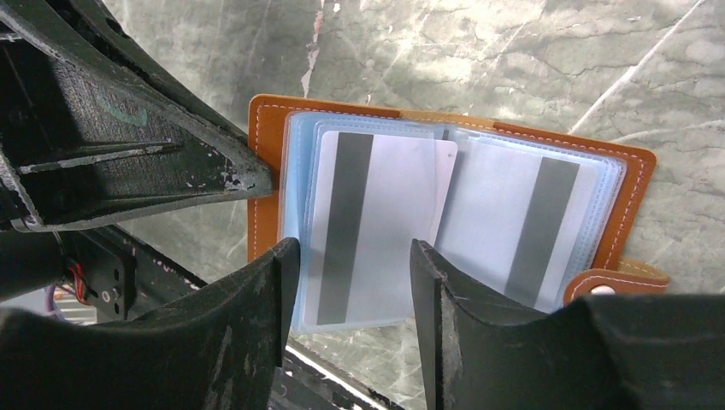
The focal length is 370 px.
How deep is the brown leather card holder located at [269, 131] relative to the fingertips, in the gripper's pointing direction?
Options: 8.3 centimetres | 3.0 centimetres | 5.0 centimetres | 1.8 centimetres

3.0 centimetres

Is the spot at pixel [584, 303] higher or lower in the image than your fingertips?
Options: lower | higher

lower

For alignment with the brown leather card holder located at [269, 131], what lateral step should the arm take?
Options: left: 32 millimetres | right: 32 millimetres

left: 32 millimetres

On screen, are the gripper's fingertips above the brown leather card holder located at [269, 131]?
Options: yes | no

no

